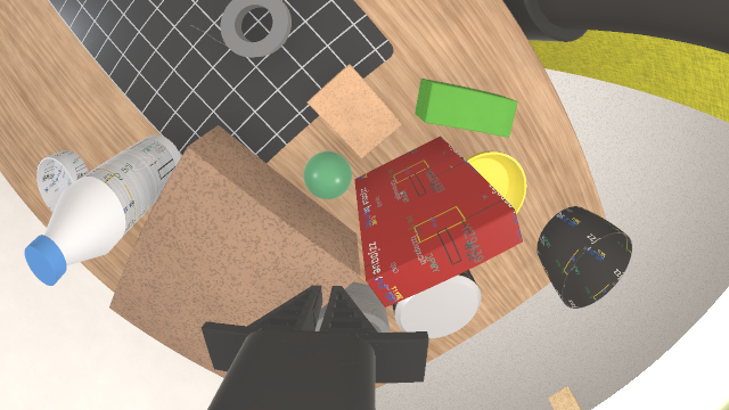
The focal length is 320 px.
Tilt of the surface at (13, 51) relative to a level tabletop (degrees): 0°
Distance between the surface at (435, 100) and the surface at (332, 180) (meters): 0.105 meters
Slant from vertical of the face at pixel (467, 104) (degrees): 90°
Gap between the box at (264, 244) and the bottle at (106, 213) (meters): 0.004 meters
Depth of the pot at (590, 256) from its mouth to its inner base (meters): 0.074 meters
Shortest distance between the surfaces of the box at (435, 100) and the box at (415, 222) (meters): 0.017 meters
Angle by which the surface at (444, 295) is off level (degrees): 0°
